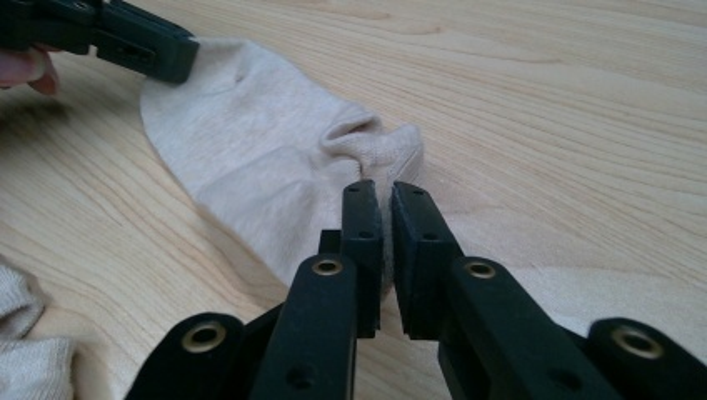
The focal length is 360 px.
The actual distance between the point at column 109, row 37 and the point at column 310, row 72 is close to ninety-four millimetres.
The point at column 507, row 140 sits one hundred fifty-five millimetres from the camera.
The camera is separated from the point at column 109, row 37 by one hundred sixty-five millimetres.
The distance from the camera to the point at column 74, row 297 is one hundred thirty-four millimetres.
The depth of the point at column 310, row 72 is one hundred ninety-four millimetres.
